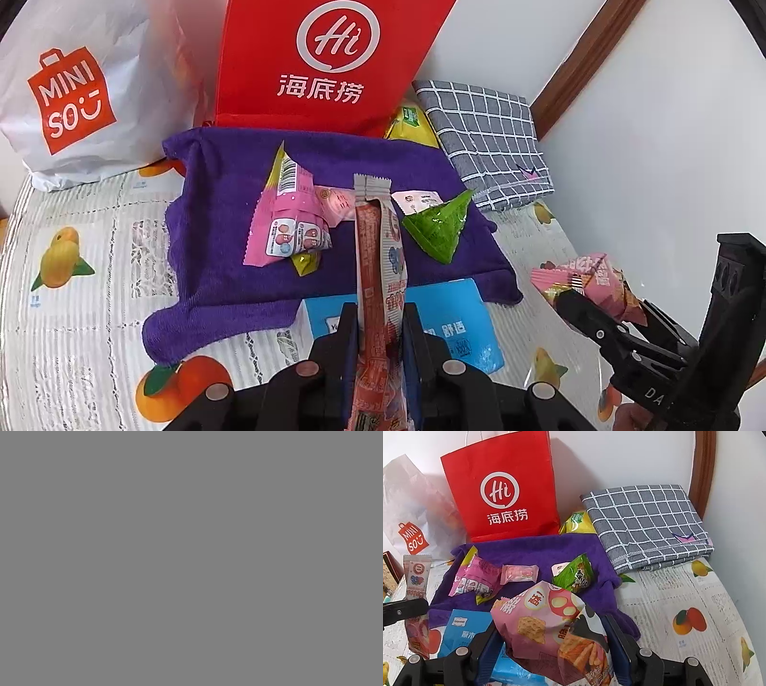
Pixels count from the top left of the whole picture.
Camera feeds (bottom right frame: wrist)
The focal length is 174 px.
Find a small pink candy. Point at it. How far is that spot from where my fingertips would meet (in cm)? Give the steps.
Where the fingertips would meet: at (556, 620), depth ≈ 12.9 cm
Small pink candy: at (519, 573), depth ≈ 32.7 cm
Forward = object depth − fingertip depth = 32.7 − 12.9 = 19.8 cm
Right of the fingertips ≈ -6.8 cm
Down from the fingertips ≈ -3.5 cm
Straight-line distance = √(forward² + right² + down²) = √(19.8² + (-6.8)² + (-3.5)²) = 21.2 cm
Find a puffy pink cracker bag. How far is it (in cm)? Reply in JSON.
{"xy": [551, 624], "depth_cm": 8.4}
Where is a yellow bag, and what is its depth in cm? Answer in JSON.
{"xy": [577, 522], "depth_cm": 39.1}
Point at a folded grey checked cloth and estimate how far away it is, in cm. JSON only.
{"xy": [649, 522], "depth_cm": 36.7}
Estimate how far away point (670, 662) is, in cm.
6.5
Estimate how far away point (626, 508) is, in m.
0.38
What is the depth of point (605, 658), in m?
0.08
